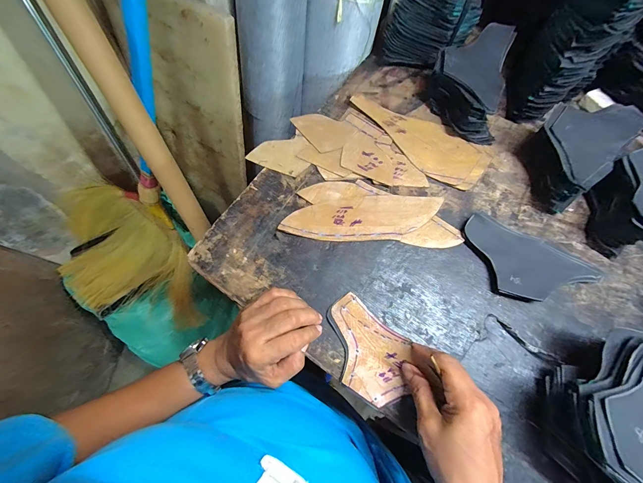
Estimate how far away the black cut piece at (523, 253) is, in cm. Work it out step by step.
Opposite edges: (468, 218), (599, 279)
Real span ≈ 17.4 cm
Span in the image = √((599 - 468)² + (279 - 218)²) = 145 px
Focal length ≈ 280 px
Distance from the camera = focal length · real span / span in the image = 280 · 17.4 / 145 = 33.6 cm
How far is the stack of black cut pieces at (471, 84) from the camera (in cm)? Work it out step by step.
Opposite edges: (492, 23), (468, 142)
Real span ≈ 17.4 cm
Span in the image = √((492 - 468)² + (142 - 23)²) = 121 px
Distance from the camera = focal length · real span / span in the image = 280 · 17.4 / 121 = 40.3 cm
